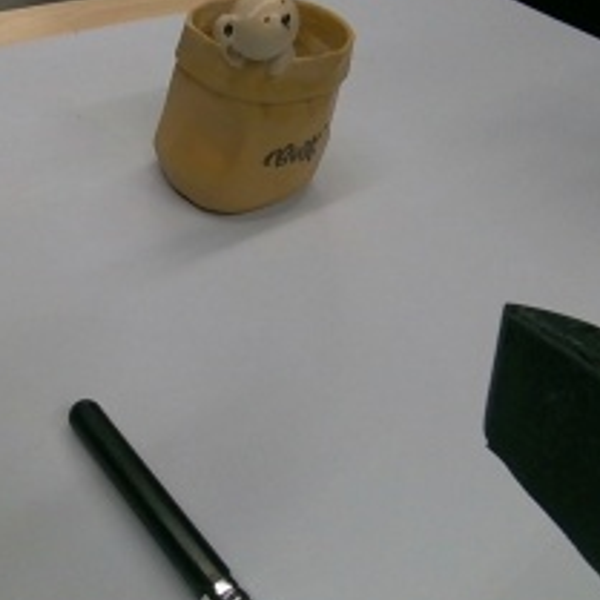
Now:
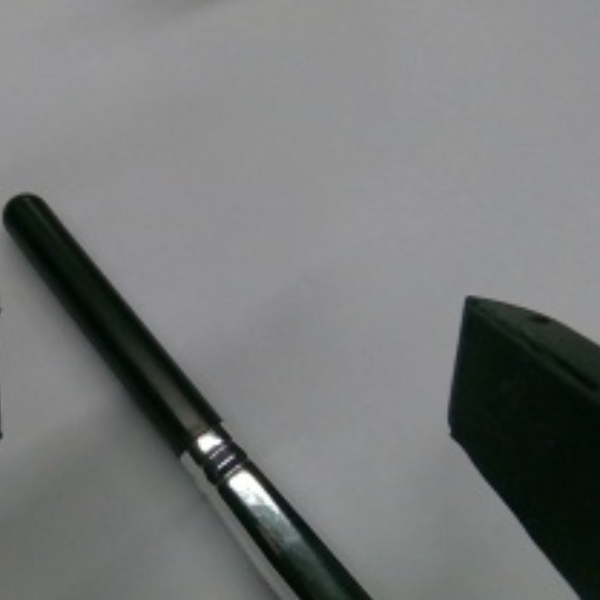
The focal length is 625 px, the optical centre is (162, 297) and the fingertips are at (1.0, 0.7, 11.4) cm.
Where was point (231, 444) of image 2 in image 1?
[237, 588]
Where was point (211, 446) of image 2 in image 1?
[223, 590]
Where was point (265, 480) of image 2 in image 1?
out of view
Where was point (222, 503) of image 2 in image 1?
out of view
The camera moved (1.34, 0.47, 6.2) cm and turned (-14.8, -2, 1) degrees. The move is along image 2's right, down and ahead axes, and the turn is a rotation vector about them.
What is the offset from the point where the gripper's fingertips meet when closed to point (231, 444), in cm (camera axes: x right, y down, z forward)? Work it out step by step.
Same point in image 1: (237, 588)
Lens distortion: small, but the shift is too small to rely on once the turn is undone
Depth by eye ≈ 12.6 cm
Right of the camera = (x − centre x) × depth ÷ focal length = (231 − 162) × 12.6 ÷ 625 = 1.4 cm
Down from the camera = (y − centre y) × depth ÷ focal length = (444 − 297) × 12.6 ÷ 625 = 3.0 cm
Offset = (right, down, depth) − fingertips = (1.4, 3.0, 12.6) − (1.0, 0.7, 11.4) = (0.4, 2.3, 1.2) cm
If I closed now, would that point be between the fingertips? no
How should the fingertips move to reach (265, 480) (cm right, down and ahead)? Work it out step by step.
Same point in image 1: out of view, so can't triangulate
Depth by eye ≈ 12.3 cm
Right of the camera = (x − centre x) × depth ÷ focal length = (265 − 162) × 12.3 ÷ 625 = 2.0 cm
Down from the camera = (y − centre y) × depth ÷ focal length = (480 − 297) × 12.3 ÷ 625 = 3.6 cm
Offset = (right, down, depth) − fingertips = (2.0, 3.6, 12.3) − (1.0, 0.7, 11.4) = (1.0, 2.9, 0.9) cm
If I closed now, would that point be between the fingertips? no
